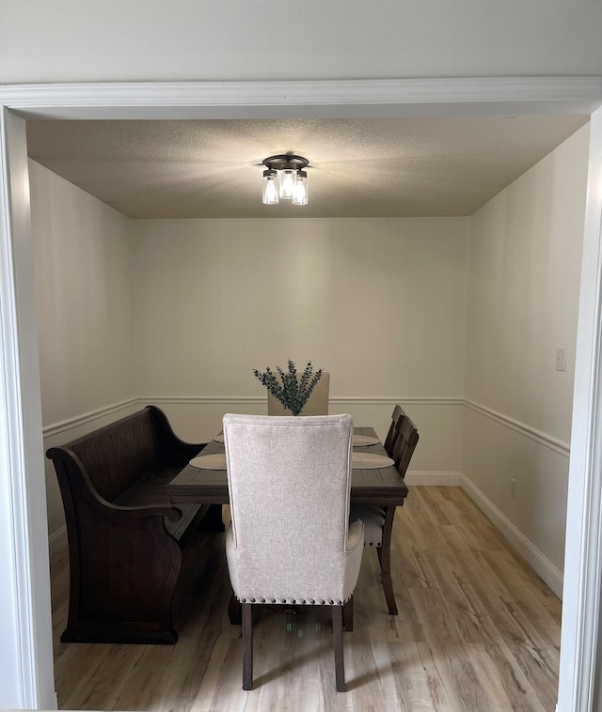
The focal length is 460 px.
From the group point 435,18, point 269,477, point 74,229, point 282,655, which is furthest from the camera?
point 74,229

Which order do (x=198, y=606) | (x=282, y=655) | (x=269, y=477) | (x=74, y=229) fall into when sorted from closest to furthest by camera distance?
(x=269, y=477) → (x=282, y=655) → (x=198, y=606) → (x=74, y=229)

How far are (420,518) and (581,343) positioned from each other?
243cm

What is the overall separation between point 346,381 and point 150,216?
2.32 m

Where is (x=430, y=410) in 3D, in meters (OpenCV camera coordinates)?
(1.20, 0.50, 4.23)

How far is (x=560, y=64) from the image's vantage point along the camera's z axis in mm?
1334

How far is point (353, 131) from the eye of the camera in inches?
88.9

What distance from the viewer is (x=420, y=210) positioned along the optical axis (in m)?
3.90

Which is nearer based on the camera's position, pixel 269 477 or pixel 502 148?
pixel 269 477

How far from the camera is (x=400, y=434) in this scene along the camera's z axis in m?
2.63

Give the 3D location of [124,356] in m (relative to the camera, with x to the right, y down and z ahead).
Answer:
(-1.56, 0.00, 4.05)

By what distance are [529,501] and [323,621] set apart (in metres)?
1.48

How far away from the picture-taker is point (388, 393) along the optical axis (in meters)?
4.24

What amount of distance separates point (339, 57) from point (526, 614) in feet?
8.48

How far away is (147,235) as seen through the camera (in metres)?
4.21

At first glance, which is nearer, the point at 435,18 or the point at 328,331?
the point at 435,18

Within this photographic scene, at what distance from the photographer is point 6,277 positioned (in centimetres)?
141

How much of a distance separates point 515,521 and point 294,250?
2.78m

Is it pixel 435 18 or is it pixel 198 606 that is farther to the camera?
pixel 198 606

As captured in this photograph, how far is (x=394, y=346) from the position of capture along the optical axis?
4.21 meters

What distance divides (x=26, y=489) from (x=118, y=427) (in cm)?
119

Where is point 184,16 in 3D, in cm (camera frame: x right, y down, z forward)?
(-34, -100, 134)

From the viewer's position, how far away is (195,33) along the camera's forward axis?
4.42ft
